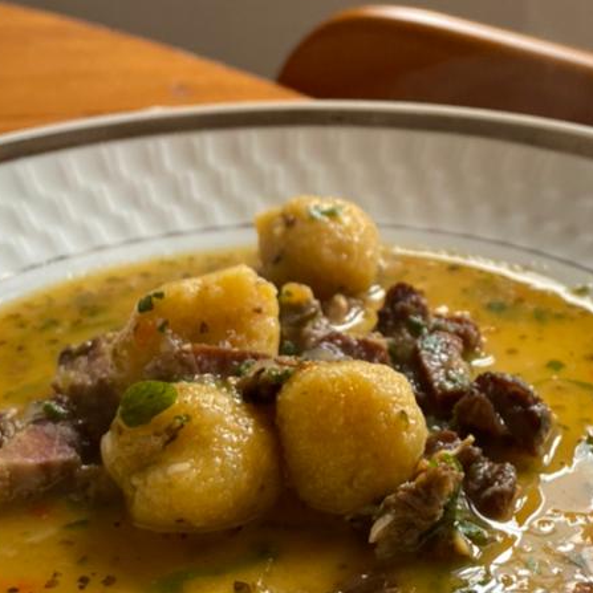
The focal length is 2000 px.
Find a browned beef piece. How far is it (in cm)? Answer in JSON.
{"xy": [427, 346], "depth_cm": 41.7}
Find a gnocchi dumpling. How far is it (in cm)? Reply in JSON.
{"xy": [191, 457], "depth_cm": 36.3}
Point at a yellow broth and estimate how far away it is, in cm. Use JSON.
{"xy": [275, 571], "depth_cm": 35.3}
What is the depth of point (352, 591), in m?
0.34
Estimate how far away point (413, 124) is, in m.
0.51
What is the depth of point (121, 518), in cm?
36.9
